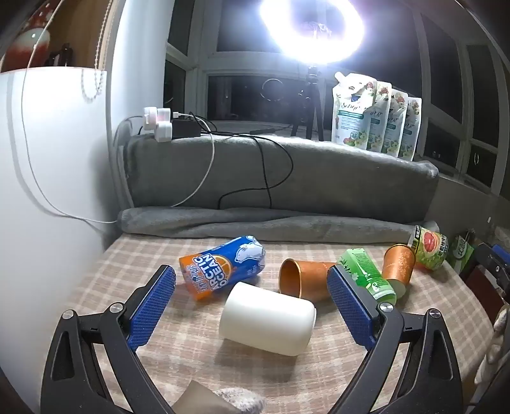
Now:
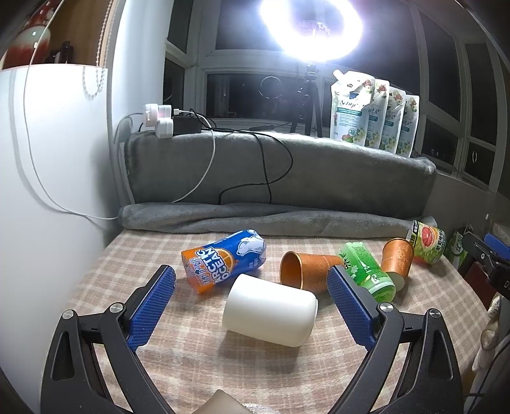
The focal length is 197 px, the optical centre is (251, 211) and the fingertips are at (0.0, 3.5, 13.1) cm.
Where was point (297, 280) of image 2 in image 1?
[296, 288]
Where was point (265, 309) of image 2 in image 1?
[262, 318]
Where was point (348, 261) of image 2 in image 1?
[348, 268]
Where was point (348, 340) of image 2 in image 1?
[347, 349]
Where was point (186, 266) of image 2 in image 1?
[184, 272]
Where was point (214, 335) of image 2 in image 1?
[211, 343]
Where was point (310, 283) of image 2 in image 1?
[309, 291]
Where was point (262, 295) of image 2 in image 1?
[259, 303]
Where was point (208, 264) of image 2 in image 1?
[206, 271]
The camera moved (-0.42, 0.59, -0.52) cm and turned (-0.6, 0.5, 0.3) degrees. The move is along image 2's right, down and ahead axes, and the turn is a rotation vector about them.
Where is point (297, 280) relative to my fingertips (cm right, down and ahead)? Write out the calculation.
Match in image 1: (296, 288)
Lens distortion: small
With the camera's turn undone = (296, 288) rotated by (0.6, -0.5, -0.3) degrees = (294, 285)
Disparity in y = 285 - 280 = 5 px, too small to triangulate
Estimated depth ≈ 28.6 cm
Right of the camera ≈ 7.2 cm
Down from the camera ≈ 10.7 cm
From the fingertips = (right, down, depth) - fingertips = (7.2, 10.7, 28.6) - (0.0, 3.5, 13.1) = (7.2, 7.2, 15.5) cm
Between the fingers? no
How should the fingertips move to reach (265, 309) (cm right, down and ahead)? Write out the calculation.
Match in image 1: (262, 318)
Lens distortion: too large to triangulate
Estimated depth ≈ 18.0 cm
Right of the camera ≈ 1.4 cm
Down from the camera ≈ 9.8 cm
From the fingertips = (right, down, depth) - fingertips = (1.4, 9.8, 18.0) - (0.0, 3.5, 13.1) = (1.4, 6.3, 4.9) cm
Between the fingers? no
